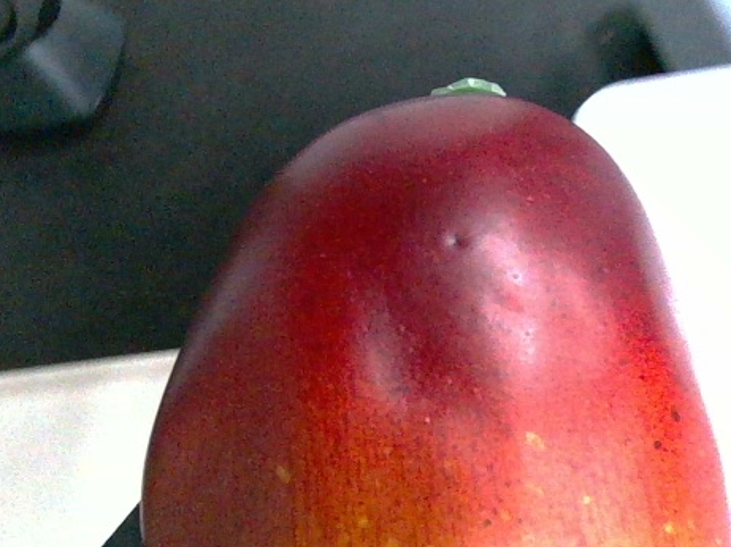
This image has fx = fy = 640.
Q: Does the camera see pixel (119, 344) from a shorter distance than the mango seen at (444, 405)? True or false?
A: False
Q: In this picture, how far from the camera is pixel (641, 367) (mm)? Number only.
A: 65
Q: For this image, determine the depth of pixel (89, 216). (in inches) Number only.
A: 13.4
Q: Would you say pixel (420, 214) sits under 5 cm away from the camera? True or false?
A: False
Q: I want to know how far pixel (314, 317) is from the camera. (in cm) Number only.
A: 6.5
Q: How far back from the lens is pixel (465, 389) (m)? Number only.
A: 0.061
